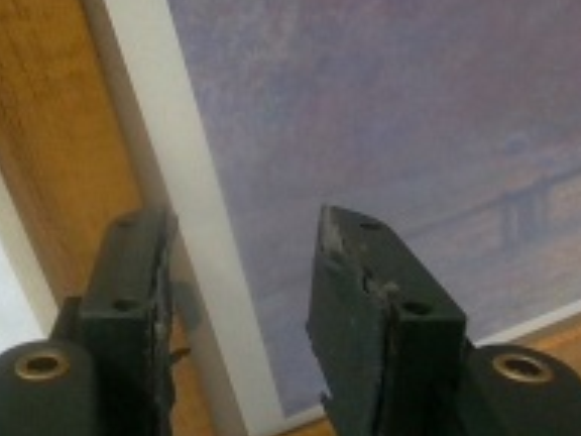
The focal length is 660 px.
Question: How far is the spot at pixel (564, 340) from where the picture was taken?
a: 20 centimeters b: 30 centimeters
Answer: a

Question: Distance of the spot at pixel (240, 92) from the lens?
a: 14 centimeters b: 20 centimeters
Answer: a

Question: Compute the norm of the vector from the spot at pixel (564, 340) to the spot at pixel (455, 373).
a: 14 centimeters b: 9 centimeters
Answer: a

Question: what is the distance from camera to the spot at pixel (131, 28) minus the distance to the spot at pixel (455, 373)
a: 7 centimeters b: 5 centimeters c: 10 centimeters
Answer: b

Question: depth of the spot at pixel (476, 404)
a: 5 centimeters b: 3 centimeters c: 7 centimeters
Answer: c

Question: Say whether the spot at pixel (464, 355) is located less than 17 centimeters from the camera that shot this.
a: Yes b: No
Answer: a

Question: depth from camera for the spot at pixel (77, 370)
a: 5 centimeters b: 7 centimeters
Answer: b

